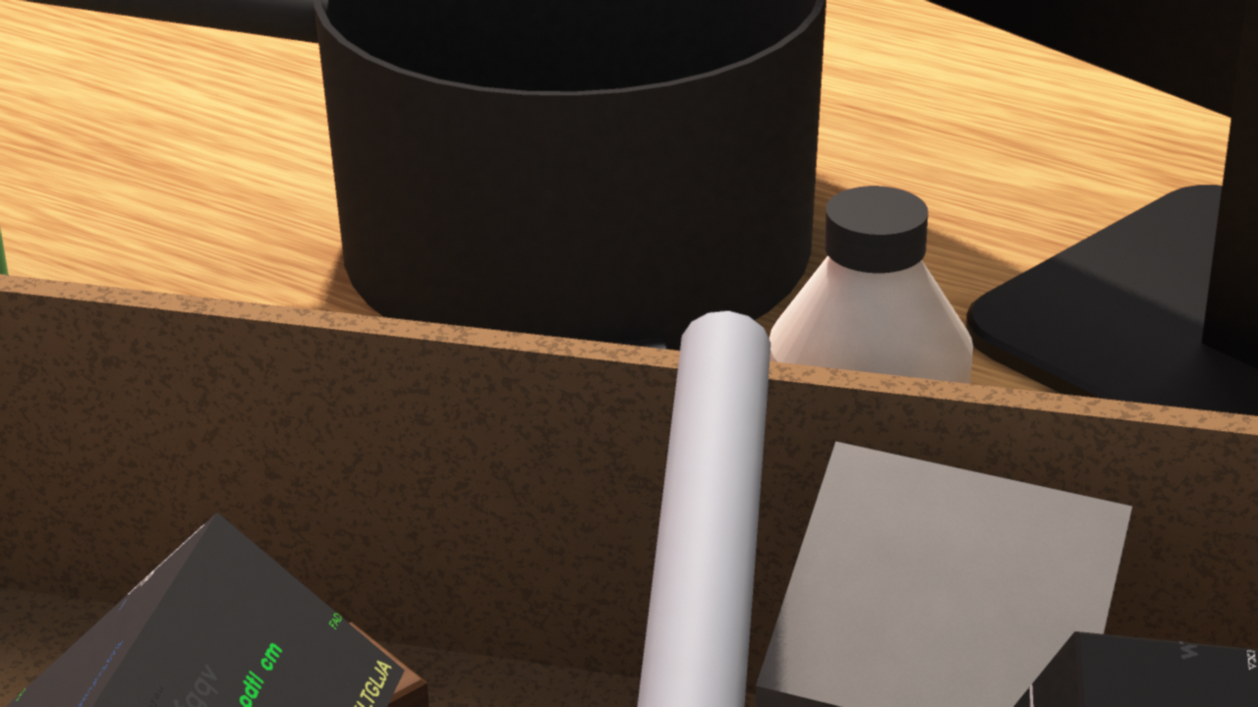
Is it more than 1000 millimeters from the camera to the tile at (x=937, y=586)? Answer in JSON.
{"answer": false}
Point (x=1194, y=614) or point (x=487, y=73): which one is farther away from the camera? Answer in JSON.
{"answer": "point (x=487, y=73)"}
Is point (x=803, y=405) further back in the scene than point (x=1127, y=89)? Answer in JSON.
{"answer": false}
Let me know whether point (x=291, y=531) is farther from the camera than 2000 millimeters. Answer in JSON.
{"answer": false}
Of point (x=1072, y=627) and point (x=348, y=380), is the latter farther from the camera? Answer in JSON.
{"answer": true}
